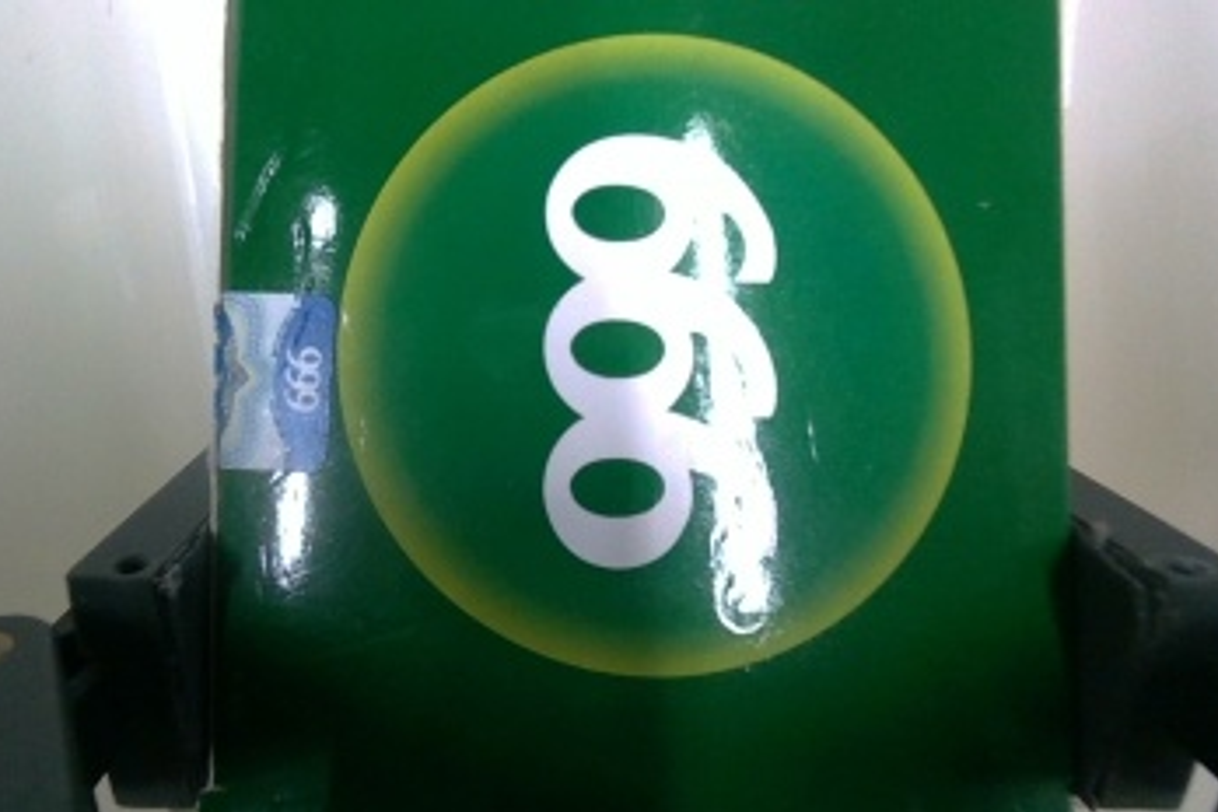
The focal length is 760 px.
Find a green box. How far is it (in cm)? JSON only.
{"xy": [638, 358], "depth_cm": 7.2}
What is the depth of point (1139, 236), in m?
0.18
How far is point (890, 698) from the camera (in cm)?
7.3
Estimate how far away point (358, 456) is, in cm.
7.2
